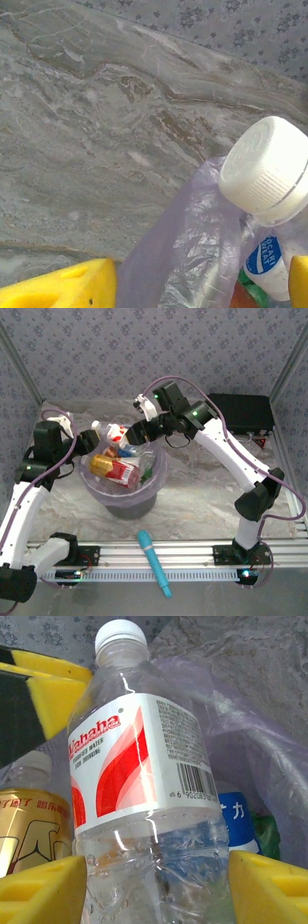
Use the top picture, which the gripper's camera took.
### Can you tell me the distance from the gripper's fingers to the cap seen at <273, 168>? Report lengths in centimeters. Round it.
5 centimetres from the fingertips.

